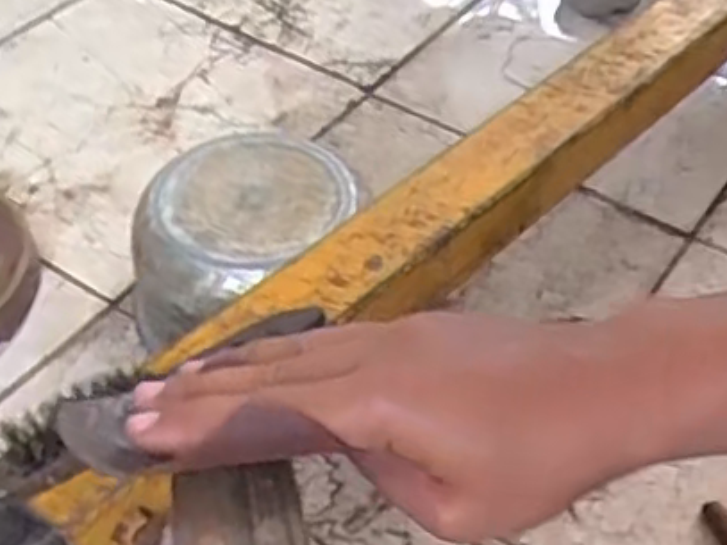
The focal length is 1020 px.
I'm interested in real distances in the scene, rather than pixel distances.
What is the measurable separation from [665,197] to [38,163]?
0.64 meters

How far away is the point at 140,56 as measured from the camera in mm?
1192

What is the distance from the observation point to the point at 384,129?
1.11 m

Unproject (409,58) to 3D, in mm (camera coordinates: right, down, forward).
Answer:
(54, -246, 1178)

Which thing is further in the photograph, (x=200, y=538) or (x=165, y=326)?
(x=165, y=326)

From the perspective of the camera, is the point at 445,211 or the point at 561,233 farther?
the point at 561,233

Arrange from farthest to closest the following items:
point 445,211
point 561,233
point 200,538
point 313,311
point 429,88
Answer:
point 429,88
point 561,233
point 445,211
point 313,311
point 200,538

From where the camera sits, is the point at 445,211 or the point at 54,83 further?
the point at 54,83

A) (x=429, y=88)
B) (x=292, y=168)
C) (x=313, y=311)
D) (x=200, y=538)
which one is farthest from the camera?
(x=429, y=88)

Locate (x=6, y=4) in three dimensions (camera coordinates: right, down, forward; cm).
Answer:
(-41.6, -31.3, 123.9)

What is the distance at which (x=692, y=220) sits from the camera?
3.384 ft

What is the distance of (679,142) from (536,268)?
24.5 cm

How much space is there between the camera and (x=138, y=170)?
105.2 centimetres

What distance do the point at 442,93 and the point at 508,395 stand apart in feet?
2.81

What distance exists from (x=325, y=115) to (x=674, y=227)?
0.40m

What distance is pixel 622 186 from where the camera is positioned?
3.443 ft

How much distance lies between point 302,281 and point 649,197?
0.46 m

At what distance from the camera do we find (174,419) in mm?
315

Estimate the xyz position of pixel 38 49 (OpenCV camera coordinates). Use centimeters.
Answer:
(-36.8, -25.3, 120.1)

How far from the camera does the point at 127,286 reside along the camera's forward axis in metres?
0.95

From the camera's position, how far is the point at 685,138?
1.09 m

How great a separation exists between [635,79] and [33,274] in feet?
1.87

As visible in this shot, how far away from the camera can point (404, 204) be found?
2.607 ft
